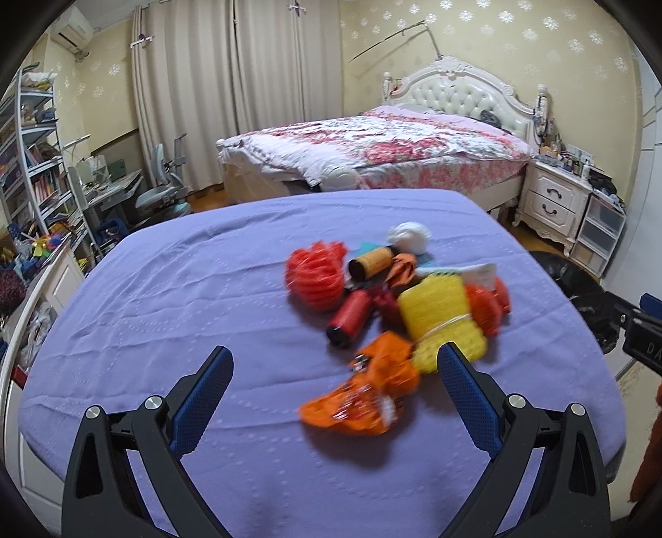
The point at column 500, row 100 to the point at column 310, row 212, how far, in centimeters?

Around 223.2 cm.

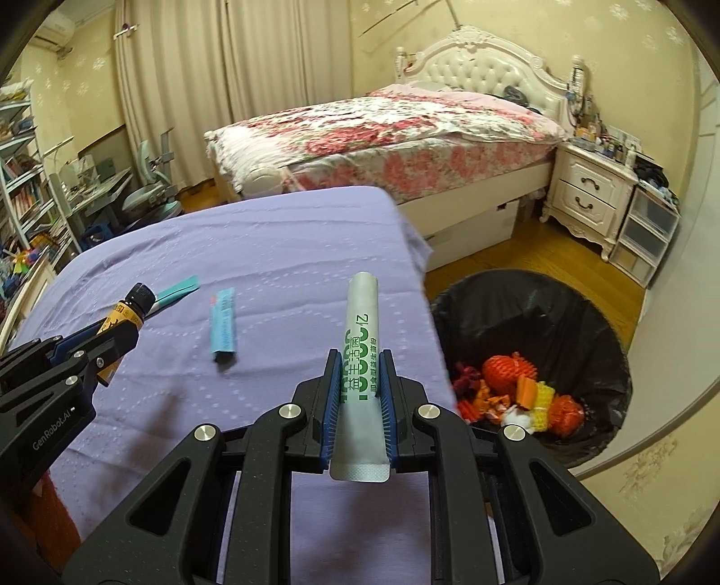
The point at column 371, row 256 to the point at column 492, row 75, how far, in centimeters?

Around 223.0 cm.

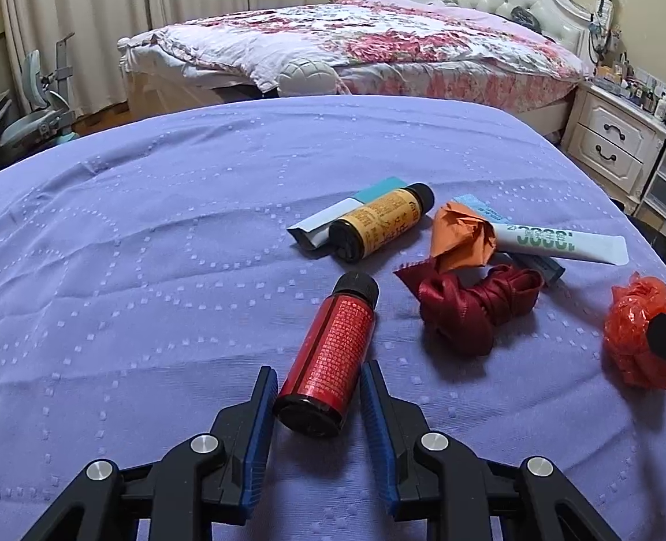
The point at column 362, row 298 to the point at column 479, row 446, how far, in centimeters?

Around 7.5 cm.

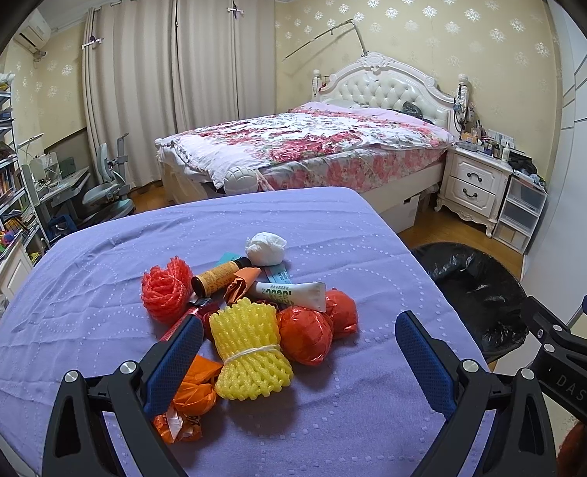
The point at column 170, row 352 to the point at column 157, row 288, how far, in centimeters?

Around 14.2 cm.

